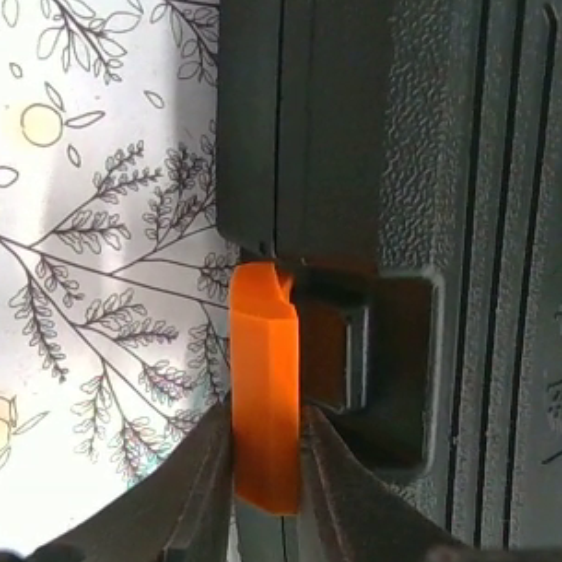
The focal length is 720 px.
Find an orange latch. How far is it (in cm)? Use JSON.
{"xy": [264, 321], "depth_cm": 12.6}
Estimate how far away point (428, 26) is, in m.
0.126
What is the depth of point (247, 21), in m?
0.153
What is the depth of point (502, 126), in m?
0.145
